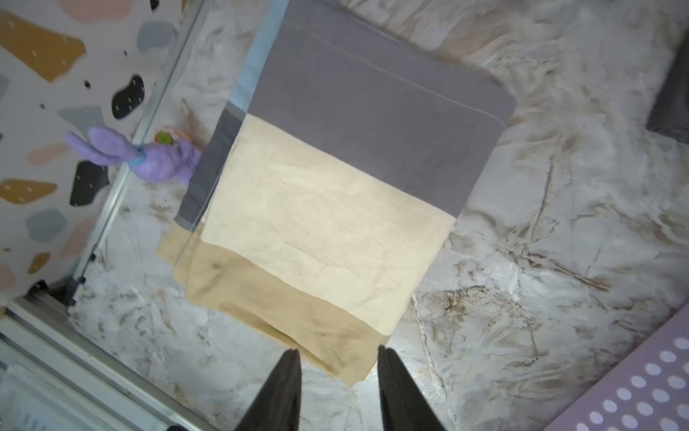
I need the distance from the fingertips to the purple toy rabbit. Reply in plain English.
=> 8 inches from the fingertips.
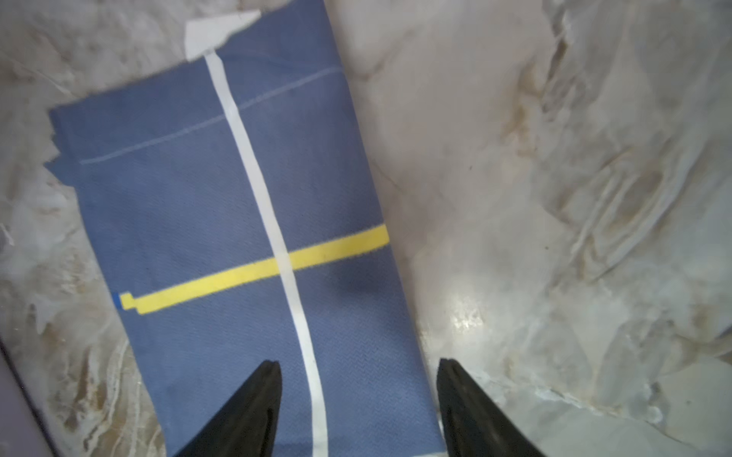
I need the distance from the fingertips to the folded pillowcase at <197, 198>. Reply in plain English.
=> 5 inches from the fingertips.
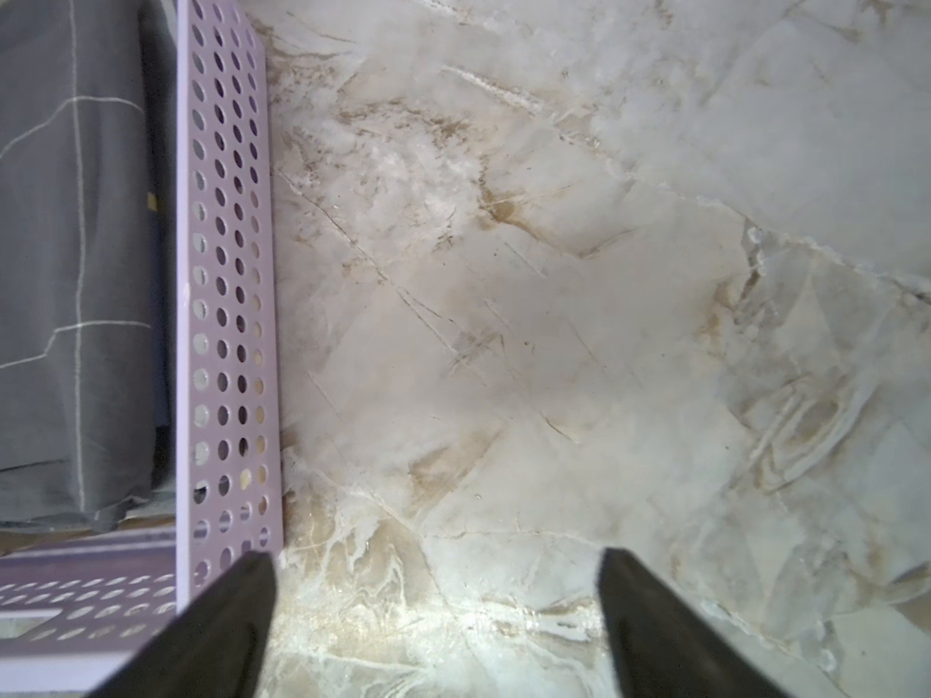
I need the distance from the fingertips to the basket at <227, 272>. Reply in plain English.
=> 6 inches from the fingertips.
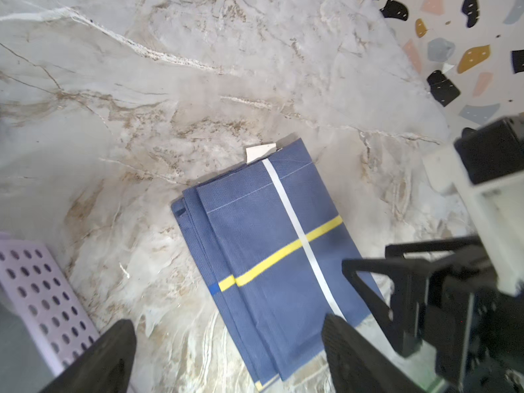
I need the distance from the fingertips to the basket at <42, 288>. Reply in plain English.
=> 7 inches from the fingertips.
